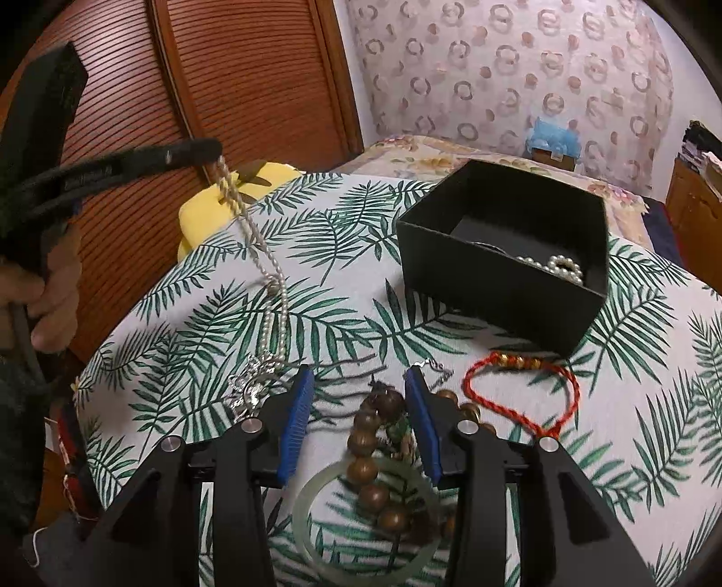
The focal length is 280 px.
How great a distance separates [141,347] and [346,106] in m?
1.366

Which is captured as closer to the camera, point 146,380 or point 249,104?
point 146,380

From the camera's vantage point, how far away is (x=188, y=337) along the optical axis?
211 millimetres

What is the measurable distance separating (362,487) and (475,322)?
11.9cm

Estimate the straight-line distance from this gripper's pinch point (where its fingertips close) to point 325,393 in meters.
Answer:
0.037

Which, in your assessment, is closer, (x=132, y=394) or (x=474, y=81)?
(x=132, y=394)

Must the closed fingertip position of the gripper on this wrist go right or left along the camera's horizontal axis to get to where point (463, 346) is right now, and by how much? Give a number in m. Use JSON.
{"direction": "right", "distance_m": 0.062}

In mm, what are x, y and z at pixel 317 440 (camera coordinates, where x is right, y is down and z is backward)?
(-23, 74, -137)

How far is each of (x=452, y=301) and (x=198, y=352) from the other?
19.7 cm

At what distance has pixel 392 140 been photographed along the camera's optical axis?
1.207m

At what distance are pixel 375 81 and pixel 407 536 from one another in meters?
2.389

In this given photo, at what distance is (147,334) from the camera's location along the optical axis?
0.226 metres

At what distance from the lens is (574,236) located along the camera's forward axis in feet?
0.583

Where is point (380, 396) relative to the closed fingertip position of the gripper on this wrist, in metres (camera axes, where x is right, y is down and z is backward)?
(0.009, 0.009, -0.005)

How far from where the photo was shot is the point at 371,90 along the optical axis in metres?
1.705

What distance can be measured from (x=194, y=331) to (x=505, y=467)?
0.242 meters

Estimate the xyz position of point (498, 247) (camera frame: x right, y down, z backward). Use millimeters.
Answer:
(117, -48, -209)

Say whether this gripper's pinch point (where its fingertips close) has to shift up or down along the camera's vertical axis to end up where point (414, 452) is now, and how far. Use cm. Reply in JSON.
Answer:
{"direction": "down", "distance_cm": 3.6}

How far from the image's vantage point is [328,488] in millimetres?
117

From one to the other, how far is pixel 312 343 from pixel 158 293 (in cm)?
23.5

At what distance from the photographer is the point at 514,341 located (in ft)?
0.499

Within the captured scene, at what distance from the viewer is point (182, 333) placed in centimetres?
21.5

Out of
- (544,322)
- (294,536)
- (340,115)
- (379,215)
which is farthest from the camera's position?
(340,115)

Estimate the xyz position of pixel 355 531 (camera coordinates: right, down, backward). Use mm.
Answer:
(-2, 108, -100)

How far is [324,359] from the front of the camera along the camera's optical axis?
172 mm

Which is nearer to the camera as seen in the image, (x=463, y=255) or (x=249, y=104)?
(x=463, y=255)

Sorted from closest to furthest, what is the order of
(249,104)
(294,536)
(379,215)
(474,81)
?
(294,536) → (379,215) → (249,104) → (474,81)
